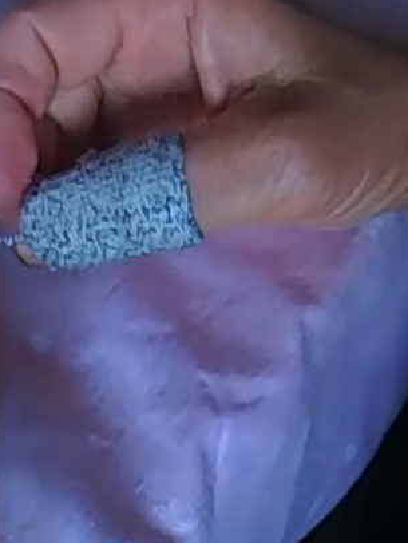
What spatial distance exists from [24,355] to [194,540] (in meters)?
0.07

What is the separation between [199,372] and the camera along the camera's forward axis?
0.766ft

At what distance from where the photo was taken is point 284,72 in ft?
0.68

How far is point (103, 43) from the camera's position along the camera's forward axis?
0.20 meters

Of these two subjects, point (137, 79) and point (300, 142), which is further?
point (137, 79)

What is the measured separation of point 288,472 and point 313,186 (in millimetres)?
92

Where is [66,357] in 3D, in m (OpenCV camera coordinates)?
(-0.037, 0.023, 0.240)

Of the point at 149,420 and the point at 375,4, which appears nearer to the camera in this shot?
the point at 149,420

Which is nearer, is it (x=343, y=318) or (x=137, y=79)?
(x=137, y=79)

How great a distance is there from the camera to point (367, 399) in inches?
11.38

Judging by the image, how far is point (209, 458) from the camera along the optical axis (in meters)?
0.23

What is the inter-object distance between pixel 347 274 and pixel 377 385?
0.156 feet

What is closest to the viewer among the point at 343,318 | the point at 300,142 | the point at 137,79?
the point at 300,142

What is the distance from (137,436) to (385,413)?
0.345 feet

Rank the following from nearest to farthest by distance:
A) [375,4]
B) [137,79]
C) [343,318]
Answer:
[137,79] → [343,318] → [375,4]

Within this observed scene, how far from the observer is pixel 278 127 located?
0.633 feet

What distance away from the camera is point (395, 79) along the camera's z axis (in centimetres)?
21.3

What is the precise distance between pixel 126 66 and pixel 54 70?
0.064 feet

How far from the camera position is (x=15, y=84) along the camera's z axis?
0.20 m

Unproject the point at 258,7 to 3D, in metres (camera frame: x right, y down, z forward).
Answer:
(0.013, -0.062, 0.207)

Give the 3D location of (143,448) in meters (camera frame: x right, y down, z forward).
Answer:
(-0.015, 0.044, 0.224)

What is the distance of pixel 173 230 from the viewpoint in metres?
0.19
